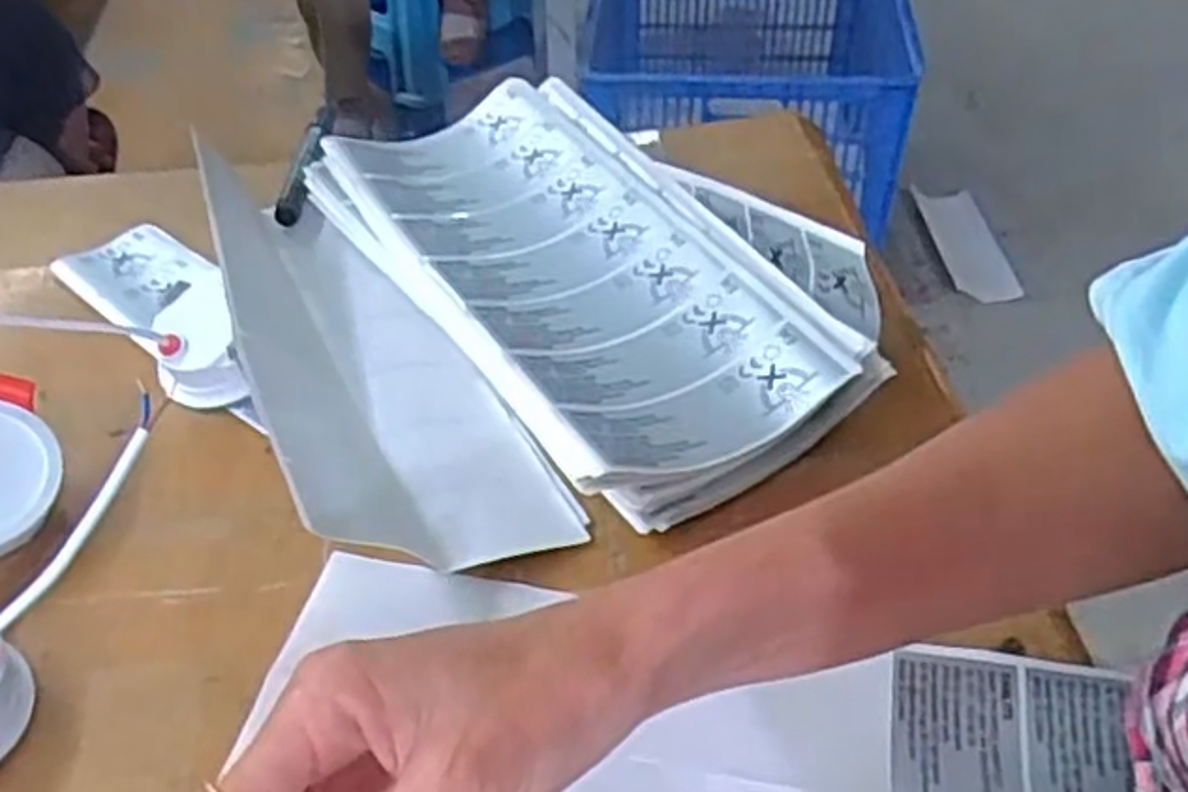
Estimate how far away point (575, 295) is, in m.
0.51
